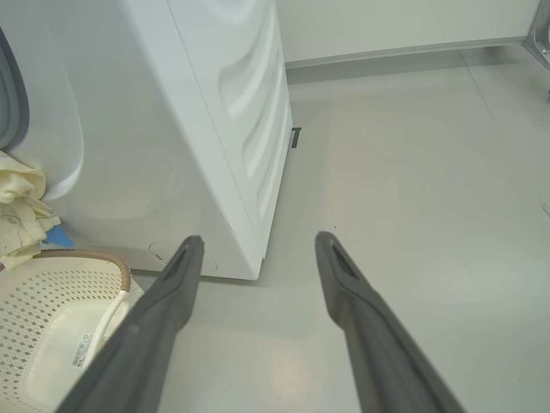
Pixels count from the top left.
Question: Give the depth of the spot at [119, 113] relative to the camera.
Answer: 21.8 centimeters.

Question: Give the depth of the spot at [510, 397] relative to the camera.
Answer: 32.5 centimeters.

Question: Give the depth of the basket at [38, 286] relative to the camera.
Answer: 44.8 centimeters.

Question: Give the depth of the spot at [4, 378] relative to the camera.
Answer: 39.4 centimeters.

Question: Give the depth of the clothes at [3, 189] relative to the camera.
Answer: 29.3 centimeters.

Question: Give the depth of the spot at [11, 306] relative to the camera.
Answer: 42.4 centimeters.

